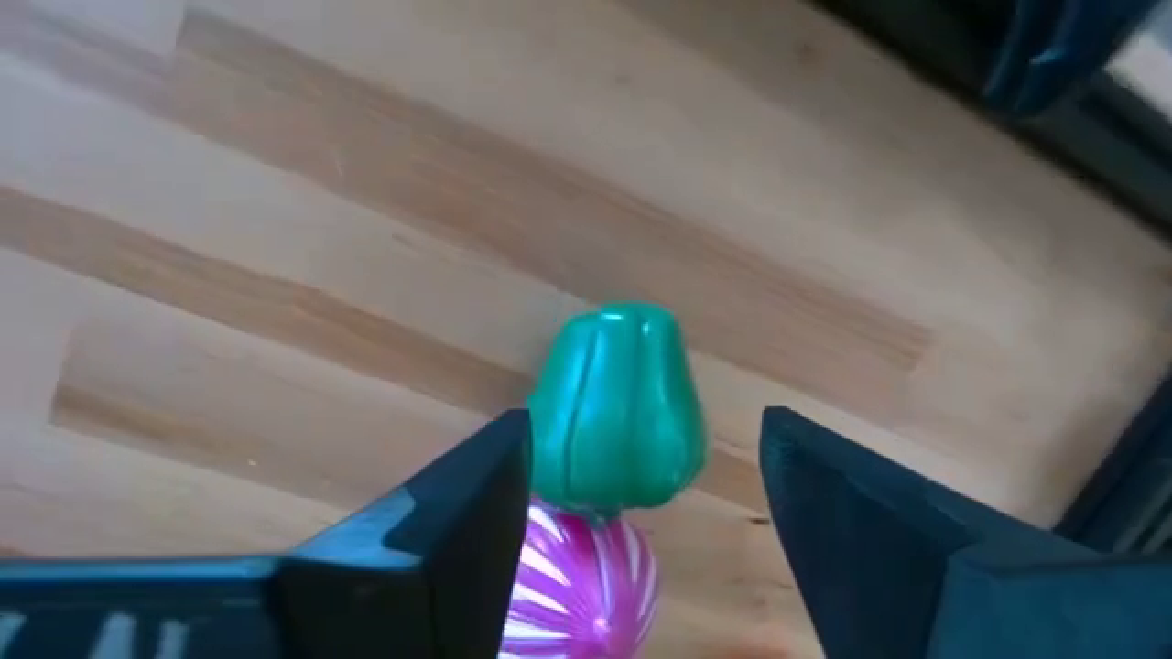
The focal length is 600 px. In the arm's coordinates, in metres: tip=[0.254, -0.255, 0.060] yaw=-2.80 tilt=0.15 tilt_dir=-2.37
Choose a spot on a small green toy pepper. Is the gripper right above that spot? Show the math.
Small green toy pepper: at (619, 445)
Going straight down, the gripper lands at: (618, 373)
Error right in the image: about 0.000 m
Error up in the image: about -0.016 m
Image right, in the arm's axes = (cos(yaw), sin(yaw)) = (cos(-2.80), sin(-2.80)) = (-0.942, -0.335)
Image up, in the arm's axes = (-sin(yaw), cos(yaw)) = (0.335, -0.942)
Move = error right * image right + error up * image up = 0.000 * (-0.942, -0.335) + (-0.016) * (0.335, -0.942) = (-0.005, 0.015) m
Target = tip + move = (0.254, -0.255) + (-0.005, 0.015) = (0.249, -0.240) m
Distance to move = sqrt((-0.005)^2 + 0.015^2) = 0.016 m
Lined up (within 0.02 m)? 0.016 < 0.02, so yes
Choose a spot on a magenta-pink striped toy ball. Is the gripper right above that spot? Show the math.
Magenta-pink striped toy ball: at (583, 603)
Going straight down, the gripper lands at: (618, 373)
Error right in the image: about -0.009 m
Error up in the image: about -0.061 m
Image right, in the arm's axes = (cos(yaw), sin(yaw)) = (cos(-2.80), sin(-2.80)) = (-0.942, -0.335)
Image up, in the arm's axes = (-sin(yaw), cos(yaw)) = (0.335, -0.942)
Move = error right * image right + error up * image up = -0.009 * (-0.942, -0.335) + (-0.061) * (0.335, -0.942) = (-0.012, 0.060) m
Target = tip + move = (0.254, -0.255) + (-0.012, 0.060) = (0.242, -0.195) m
Distance to move = sqrt((-0.012)^2 + 0.060^2) = 0.061 m
Lined up (within 0.02 m)? 0.061 >= 0.02, so no
